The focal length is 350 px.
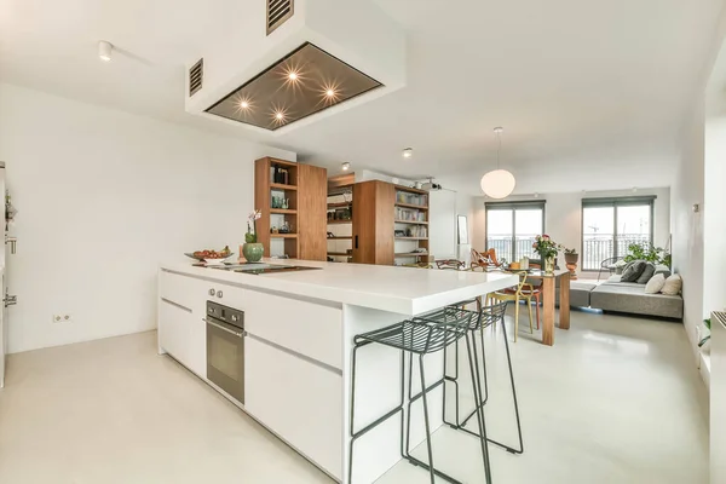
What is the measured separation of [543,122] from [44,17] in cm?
458

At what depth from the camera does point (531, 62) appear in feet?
8.95

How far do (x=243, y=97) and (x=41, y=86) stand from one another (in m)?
2.42

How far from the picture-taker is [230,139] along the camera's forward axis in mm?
4766

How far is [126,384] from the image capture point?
2619 mm

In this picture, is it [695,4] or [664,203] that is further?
[664,203]

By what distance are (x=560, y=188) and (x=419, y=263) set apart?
4578mm

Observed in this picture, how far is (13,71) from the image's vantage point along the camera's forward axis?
3.00 meters

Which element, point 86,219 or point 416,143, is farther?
point 416,143

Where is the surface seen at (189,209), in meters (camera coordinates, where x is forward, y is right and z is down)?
(4.40, -2.20, -0.41)

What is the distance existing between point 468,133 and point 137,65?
3.65 meters

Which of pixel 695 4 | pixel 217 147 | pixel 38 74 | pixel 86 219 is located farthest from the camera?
pixel 217 147

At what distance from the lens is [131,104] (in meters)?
3.66

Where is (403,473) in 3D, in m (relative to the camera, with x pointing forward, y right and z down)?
(1.67, 0.19, 1.11)

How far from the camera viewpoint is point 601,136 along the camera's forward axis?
180 inches

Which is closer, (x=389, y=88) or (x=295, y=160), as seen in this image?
(x=389, y=88)

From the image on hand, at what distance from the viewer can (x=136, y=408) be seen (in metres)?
2.27

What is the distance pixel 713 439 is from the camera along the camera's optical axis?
1386 mm

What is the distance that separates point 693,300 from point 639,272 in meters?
3.49

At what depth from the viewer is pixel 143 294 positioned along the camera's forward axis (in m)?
4.05

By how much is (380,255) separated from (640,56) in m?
4.57

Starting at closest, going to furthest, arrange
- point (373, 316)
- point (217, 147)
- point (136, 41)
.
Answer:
point (373, 316), point (136, 41), point (217, 147)

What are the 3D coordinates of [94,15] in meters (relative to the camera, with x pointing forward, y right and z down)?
(2.23, -1.72, -1.46)
